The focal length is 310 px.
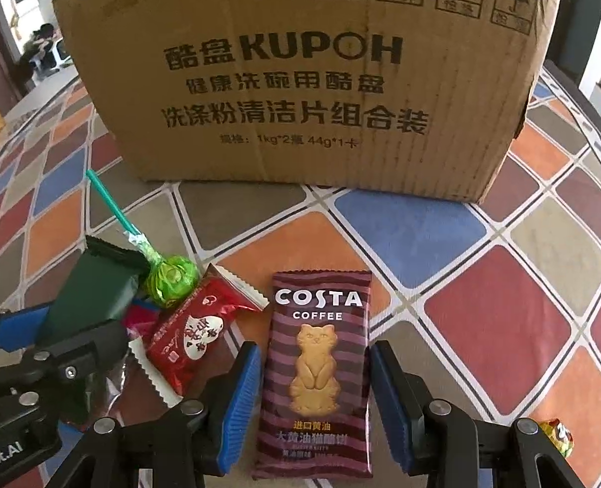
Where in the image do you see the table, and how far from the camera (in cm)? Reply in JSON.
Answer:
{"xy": [536, 312], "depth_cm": 12.0}

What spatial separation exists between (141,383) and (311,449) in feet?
0.28

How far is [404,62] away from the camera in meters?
0.10

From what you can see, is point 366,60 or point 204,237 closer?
point 366,60

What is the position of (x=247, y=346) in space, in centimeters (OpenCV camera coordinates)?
(-2.0, 3.8, 11.0)

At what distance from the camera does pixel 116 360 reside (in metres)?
0.11

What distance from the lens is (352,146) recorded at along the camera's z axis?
145mm

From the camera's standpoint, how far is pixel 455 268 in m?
0.14

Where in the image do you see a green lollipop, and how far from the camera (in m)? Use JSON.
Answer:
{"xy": [171, 279], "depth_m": 0.128}

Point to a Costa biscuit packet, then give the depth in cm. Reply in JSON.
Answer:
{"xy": [316, 382], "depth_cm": 10.9}

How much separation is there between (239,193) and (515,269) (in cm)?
16.4

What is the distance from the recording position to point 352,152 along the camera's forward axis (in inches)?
5.83

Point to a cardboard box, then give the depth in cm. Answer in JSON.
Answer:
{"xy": [311, 67], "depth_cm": 11.2}

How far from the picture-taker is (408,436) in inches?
2.46

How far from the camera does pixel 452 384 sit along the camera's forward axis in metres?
0.11

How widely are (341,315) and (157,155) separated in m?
0.14

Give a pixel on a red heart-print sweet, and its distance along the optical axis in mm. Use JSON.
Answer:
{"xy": [191, 337], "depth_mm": 115}

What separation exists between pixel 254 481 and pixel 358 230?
0.13 meters

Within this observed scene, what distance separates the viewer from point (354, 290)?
5.22 inches

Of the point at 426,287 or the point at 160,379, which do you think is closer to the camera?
the point at 160,379

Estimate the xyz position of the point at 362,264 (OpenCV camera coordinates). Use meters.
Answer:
(0.030, 0.010, 0.147)
